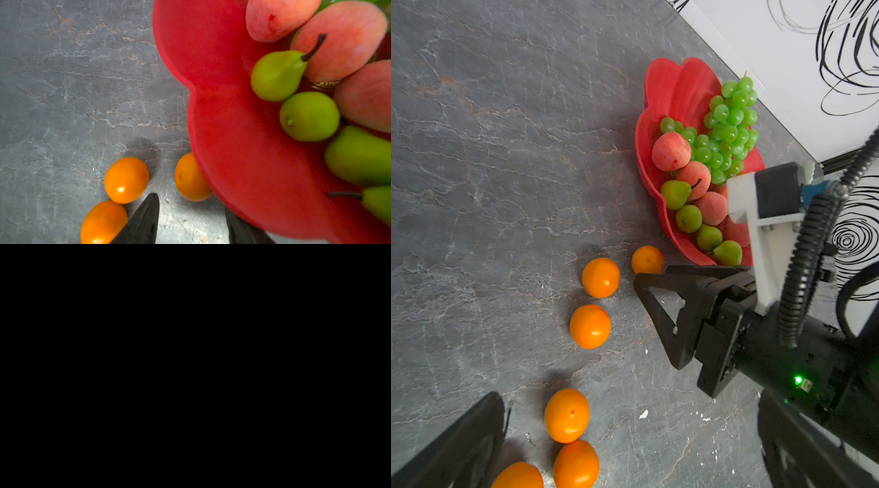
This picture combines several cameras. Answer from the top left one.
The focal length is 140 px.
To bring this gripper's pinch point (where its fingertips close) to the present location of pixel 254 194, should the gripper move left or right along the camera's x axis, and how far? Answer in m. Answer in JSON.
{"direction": "right", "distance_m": 0.031}

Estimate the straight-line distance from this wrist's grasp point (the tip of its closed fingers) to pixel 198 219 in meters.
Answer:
0.03

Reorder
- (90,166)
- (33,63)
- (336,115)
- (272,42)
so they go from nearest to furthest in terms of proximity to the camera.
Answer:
(336,115), (272,42), (90,166), (33,63)

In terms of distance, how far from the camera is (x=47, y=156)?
14.4 centimetres

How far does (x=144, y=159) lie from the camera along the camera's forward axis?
0.13m

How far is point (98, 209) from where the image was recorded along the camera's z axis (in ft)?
0.35

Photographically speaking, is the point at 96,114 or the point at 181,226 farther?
the point at 96,114

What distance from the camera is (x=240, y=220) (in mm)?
68

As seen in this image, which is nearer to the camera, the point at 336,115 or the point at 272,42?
the point at 336,115

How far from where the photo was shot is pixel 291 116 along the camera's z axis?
0.298 feet

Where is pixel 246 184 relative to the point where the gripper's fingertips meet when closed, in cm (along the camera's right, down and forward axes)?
(2.8, -2.0, -2.3)

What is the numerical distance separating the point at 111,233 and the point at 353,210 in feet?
0.50

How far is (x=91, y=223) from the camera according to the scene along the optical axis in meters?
0.10

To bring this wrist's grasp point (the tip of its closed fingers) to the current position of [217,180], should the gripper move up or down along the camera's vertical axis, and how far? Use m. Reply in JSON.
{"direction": "up", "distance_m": 0.024}

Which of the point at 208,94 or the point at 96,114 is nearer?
the point at 208,94

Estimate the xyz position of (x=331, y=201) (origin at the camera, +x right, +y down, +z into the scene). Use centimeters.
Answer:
(7.9, 4.2, 7.7)

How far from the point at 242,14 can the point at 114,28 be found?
5.05 inches

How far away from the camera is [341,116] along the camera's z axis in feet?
0.32

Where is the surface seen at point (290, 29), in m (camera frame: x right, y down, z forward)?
(0.065, -0.055, 0.089)

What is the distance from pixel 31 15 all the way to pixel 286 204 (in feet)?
1.00

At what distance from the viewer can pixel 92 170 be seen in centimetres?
13.5

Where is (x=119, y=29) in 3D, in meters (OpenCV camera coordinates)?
(-0.075, -0.090, 0.144)

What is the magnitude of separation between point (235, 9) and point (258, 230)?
0.462 ft

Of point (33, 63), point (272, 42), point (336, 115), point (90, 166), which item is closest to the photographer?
point (336, 115)

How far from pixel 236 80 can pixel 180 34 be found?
51 mm

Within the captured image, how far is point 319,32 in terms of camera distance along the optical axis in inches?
3.16

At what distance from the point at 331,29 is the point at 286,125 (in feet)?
0.18
